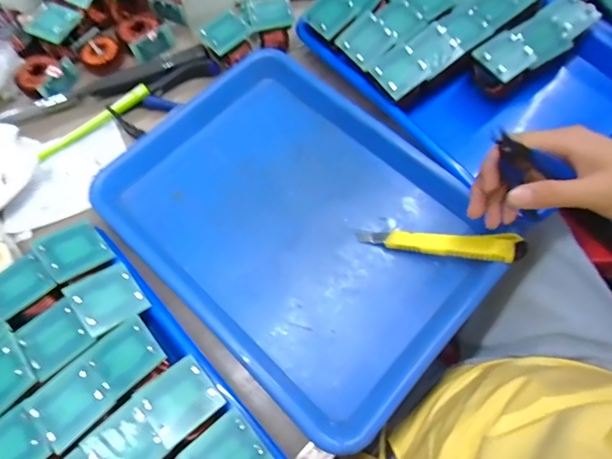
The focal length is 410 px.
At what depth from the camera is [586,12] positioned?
0.426 meters

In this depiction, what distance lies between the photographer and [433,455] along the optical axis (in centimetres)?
34.3

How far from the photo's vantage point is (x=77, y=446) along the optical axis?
0.903ft

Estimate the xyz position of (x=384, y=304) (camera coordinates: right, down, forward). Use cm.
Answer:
(6.8, 6.5, 35.1)

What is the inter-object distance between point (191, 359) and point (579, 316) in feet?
1.257

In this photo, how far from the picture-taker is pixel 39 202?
404 millimetres

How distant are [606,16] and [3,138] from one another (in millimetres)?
637

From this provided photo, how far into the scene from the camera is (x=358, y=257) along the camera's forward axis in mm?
369

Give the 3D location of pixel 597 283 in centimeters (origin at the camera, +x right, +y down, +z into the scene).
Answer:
(31.0, 5.7, 43.1)

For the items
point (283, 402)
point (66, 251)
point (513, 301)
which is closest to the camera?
point (283, 402)

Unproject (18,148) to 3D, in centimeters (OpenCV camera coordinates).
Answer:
(-28.1, -7.9, 39.6)

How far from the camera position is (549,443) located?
0.230 meters

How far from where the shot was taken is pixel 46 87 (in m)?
0.436

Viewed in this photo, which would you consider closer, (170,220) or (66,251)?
(66,251)

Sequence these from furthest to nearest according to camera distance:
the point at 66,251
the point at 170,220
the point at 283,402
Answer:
the point at 170,220 → the point at 66,251 → the point at 283,402

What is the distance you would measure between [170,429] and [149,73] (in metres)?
0.369

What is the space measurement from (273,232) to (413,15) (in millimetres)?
282

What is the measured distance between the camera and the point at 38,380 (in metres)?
0.293

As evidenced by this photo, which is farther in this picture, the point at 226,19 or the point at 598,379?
the point at 226,19

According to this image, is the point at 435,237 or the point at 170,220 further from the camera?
the point at 170,220

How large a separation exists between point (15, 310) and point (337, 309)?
0.840 ft

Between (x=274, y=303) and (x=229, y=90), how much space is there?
23.0 cm

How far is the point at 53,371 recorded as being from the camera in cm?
29.7
